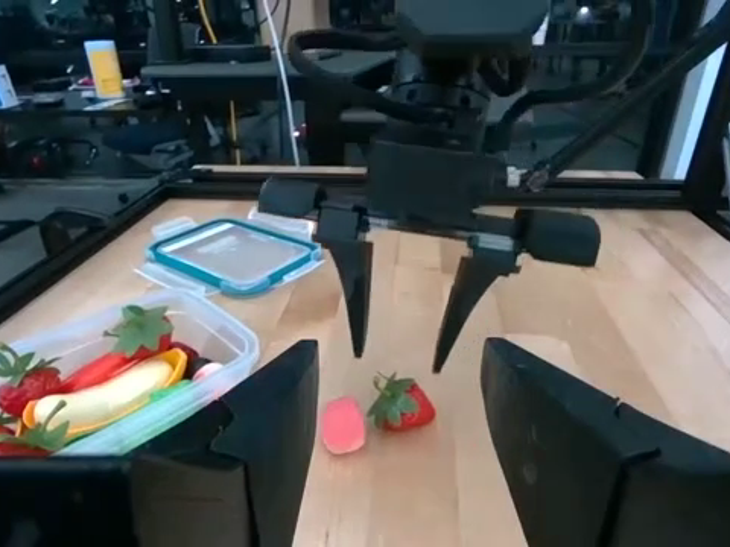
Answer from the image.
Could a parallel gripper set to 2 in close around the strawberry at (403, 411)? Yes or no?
yes
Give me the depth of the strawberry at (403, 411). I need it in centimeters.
29.4 cm
